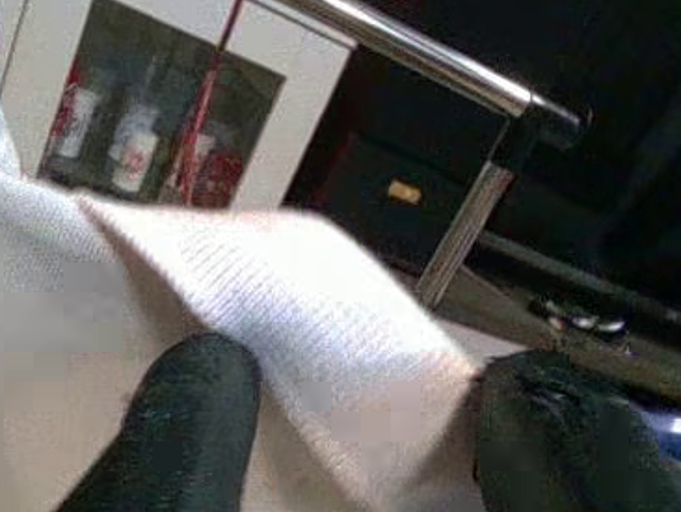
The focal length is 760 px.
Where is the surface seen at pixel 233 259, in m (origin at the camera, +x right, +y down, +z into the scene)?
(-0.015, 0.001, 0.102)

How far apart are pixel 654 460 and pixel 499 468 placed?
0.02 metres

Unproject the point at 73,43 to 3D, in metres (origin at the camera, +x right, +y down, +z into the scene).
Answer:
(-0.287, -0.226, 0.820)

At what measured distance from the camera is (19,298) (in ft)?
0.35

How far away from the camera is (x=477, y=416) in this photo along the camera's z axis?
97mm

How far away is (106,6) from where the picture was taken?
82.3 centimetres

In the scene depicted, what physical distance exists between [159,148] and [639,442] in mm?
903

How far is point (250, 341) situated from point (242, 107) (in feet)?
2.78

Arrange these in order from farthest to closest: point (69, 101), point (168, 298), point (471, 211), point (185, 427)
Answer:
point (69, 101) > point (471, 211) > point (168, 298) > point (185, 427)

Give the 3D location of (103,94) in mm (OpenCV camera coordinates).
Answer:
(-274, -185, 878)

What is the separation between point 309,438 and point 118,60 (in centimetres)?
83.8

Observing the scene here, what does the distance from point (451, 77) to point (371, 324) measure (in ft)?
1.39

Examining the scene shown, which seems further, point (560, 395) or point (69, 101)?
point (69, 101)

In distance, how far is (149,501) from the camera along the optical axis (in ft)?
0.21

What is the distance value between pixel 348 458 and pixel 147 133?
0.87 metres

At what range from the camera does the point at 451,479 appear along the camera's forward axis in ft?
0.33

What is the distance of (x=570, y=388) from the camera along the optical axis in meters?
0.09

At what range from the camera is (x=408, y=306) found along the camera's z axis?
10.7cm

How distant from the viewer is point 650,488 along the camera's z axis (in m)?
0.07

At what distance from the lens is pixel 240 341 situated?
0.10 meters

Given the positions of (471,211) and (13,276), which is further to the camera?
(471,211)

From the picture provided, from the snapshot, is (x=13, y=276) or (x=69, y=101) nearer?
(x=13, y=276)

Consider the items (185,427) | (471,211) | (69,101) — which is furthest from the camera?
(69,101)
